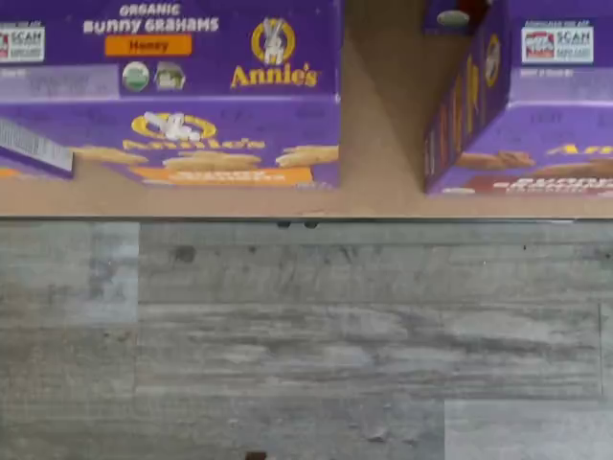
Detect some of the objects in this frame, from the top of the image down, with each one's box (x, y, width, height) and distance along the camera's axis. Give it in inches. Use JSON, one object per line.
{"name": "purple cracker box", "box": [0, 0, 343, 188], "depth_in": 8.3}
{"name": "purple cracker box", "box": [425, 0, 188, 196], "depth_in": 8.2}

